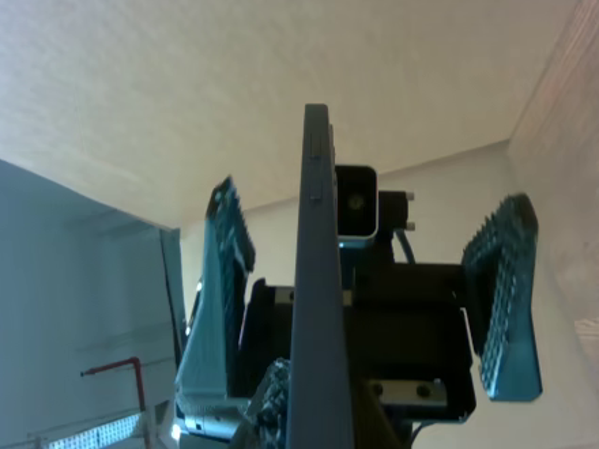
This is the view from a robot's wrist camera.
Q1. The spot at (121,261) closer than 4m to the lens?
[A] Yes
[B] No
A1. [A]

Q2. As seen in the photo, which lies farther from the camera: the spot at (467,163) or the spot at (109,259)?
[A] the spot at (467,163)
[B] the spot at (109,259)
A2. [B]

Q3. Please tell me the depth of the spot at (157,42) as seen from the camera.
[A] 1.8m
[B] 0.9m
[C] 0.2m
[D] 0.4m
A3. [D]

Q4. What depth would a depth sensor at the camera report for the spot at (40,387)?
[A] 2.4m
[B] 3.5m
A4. [A]

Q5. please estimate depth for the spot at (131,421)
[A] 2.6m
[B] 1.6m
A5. [A]

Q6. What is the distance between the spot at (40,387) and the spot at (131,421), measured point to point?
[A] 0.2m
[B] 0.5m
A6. [B]

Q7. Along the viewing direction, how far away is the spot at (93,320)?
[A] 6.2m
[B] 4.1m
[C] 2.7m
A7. [C]

